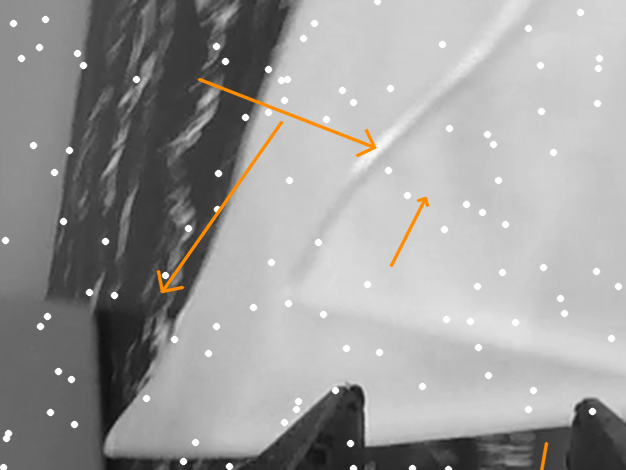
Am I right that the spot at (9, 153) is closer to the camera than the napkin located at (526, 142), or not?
no
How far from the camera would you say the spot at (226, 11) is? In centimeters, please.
50.9 cm
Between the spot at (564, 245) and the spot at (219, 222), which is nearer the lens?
the spot at (564, 245)
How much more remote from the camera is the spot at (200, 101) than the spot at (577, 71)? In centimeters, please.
25.2 cm
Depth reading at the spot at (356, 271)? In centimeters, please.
33.1 cm
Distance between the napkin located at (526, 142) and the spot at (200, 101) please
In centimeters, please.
28.2 cm
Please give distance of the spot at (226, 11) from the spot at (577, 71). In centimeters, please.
28.3 cm
